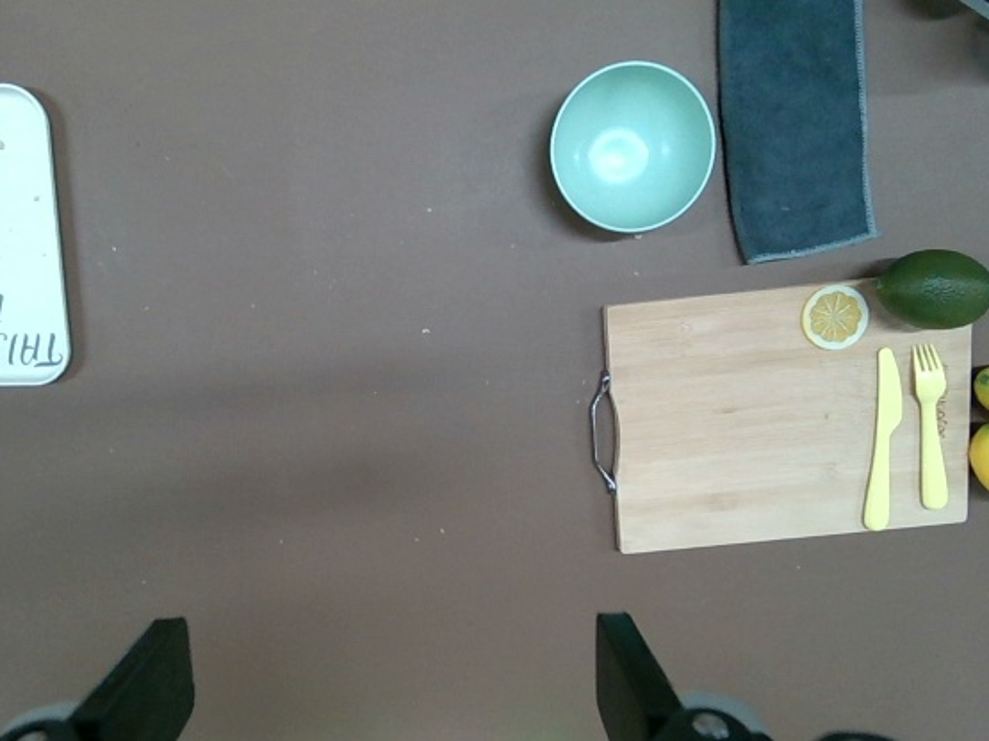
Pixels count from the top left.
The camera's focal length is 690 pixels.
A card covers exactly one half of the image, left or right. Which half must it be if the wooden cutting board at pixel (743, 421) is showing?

left

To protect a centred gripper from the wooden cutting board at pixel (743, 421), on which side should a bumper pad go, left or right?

right

